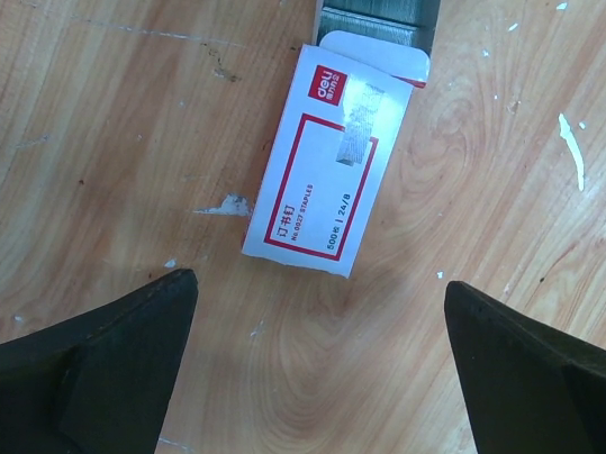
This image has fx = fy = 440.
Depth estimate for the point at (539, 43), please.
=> ~159 mm.
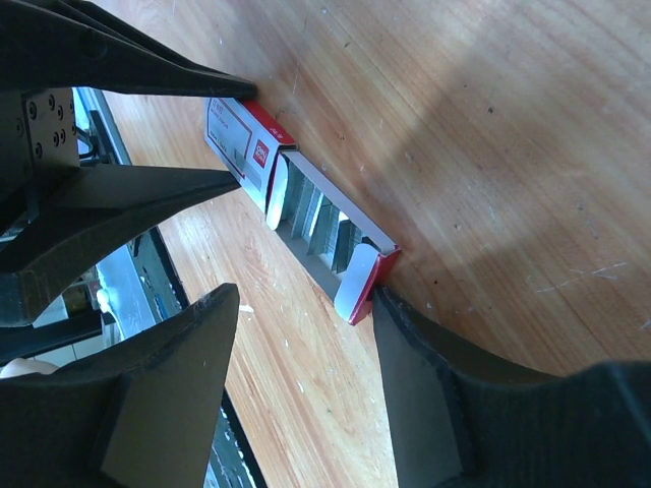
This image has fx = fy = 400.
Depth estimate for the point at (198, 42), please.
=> ~231 mm.
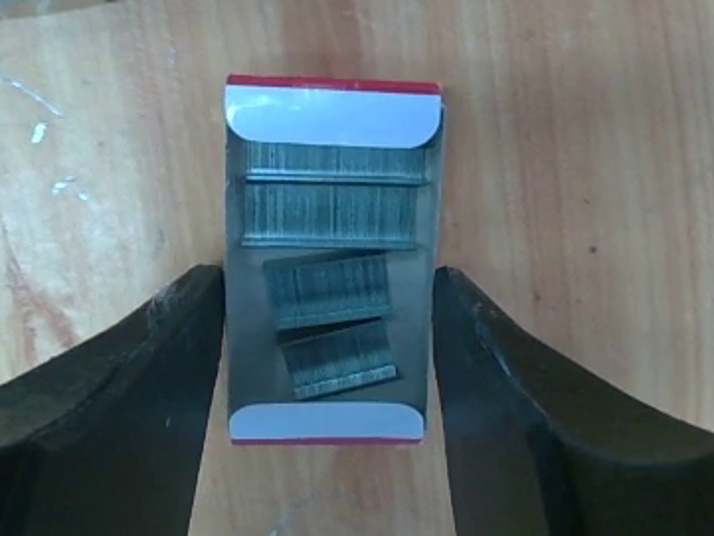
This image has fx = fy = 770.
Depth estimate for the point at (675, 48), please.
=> ~144 mm.
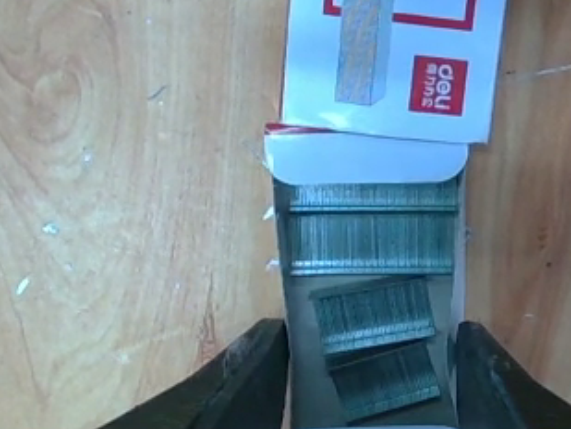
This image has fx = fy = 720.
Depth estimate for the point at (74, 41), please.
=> ~148 mm.
